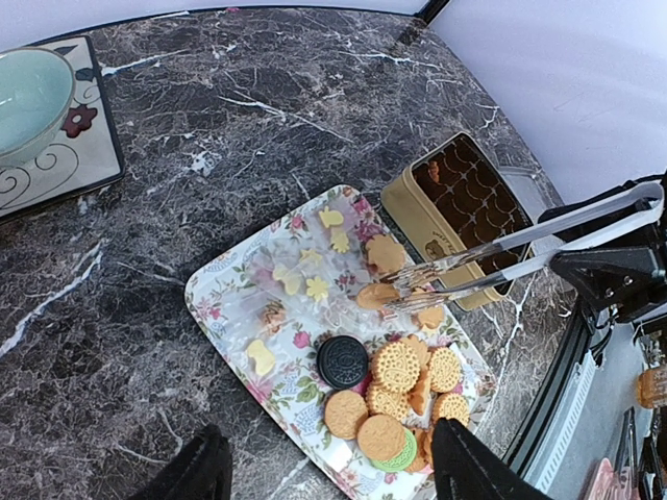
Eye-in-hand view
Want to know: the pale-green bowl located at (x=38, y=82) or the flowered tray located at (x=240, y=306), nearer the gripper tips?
The flowered tray — that one's closer.

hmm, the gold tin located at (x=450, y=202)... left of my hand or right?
Right, no doubt.

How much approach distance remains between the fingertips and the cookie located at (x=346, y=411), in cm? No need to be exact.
Around 14 centimeters forward.

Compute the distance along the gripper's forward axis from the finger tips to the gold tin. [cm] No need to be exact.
Roughly 32 centimeters ahead of the tips.

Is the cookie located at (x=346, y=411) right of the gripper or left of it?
Easy: right.

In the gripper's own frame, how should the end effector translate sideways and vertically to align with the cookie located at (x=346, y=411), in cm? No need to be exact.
The alignment correction needed for the cookie located at (x=346, y=411) in the tool frame is 2 centimeters right and 15 centimeters down.

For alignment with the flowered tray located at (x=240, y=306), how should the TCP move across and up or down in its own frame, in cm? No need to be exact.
It's 7 centimeters left and 6 centimeters down in the gripper's frame.

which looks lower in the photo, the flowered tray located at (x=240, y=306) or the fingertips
The fingertips are lower in the photo.

